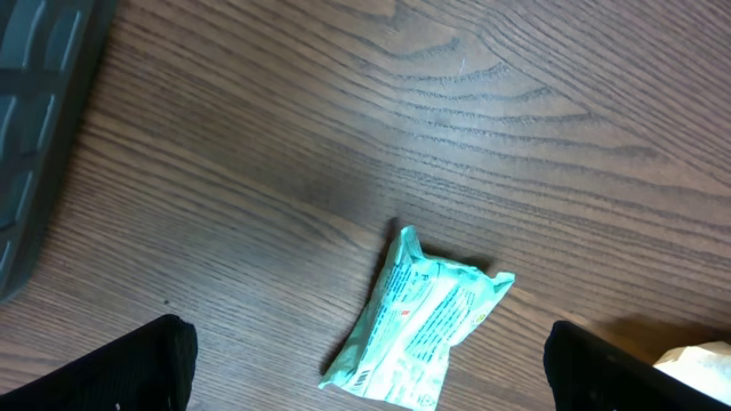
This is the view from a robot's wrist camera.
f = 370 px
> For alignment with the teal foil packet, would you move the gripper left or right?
right
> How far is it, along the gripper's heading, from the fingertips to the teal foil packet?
9.8 cm
